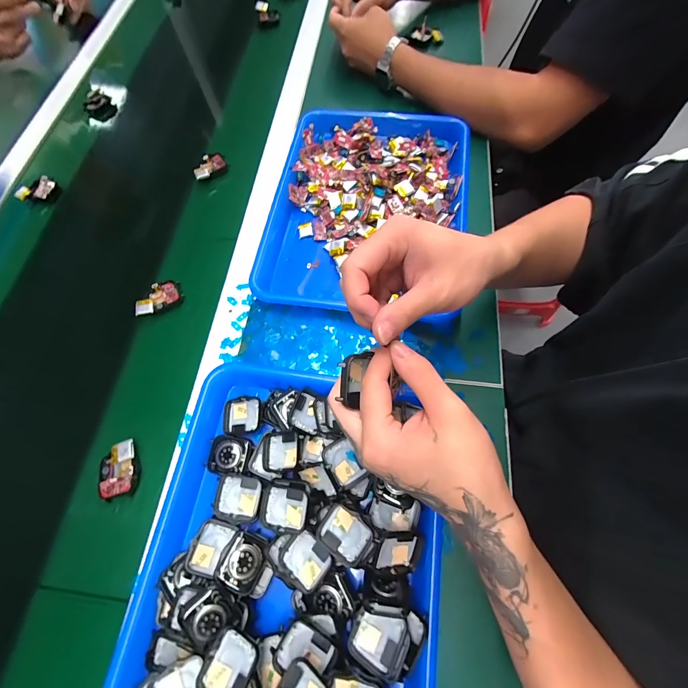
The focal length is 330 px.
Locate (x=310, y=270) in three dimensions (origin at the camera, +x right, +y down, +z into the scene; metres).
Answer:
(-0.042, -0.093, 0.415)

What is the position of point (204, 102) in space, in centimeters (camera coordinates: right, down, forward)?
(-45.1, -78.2, 105.5)

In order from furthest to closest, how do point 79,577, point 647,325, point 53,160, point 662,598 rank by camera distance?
point 53,160 > point 79,577 > point 647,325 > point 662,598

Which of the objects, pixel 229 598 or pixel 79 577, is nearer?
pixel 229 598

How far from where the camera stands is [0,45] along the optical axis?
0.588m

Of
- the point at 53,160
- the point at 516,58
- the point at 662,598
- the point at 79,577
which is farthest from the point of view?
the point at 53,160

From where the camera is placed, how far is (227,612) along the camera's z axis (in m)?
0.261

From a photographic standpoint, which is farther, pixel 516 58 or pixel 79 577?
pixel 516 58

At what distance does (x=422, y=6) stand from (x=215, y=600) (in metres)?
0.916

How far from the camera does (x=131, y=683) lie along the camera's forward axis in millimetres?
259

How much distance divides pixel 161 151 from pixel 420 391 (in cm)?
136.5

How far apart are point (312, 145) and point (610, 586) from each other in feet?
1.891

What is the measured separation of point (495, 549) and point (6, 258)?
2.227 ft

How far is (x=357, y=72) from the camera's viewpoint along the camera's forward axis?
562 millimetres

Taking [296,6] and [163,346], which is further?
[296,6]

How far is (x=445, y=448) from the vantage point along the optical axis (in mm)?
189

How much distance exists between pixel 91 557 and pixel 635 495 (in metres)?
0.469

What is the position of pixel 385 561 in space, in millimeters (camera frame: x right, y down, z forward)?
(36, 186, 277)

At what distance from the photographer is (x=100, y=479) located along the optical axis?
32.9 centimetres

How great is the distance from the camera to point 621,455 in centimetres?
25.3

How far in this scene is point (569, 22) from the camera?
37.9 cm

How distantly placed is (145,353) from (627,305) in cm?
50.3

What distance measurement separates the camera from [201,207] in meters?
0.493
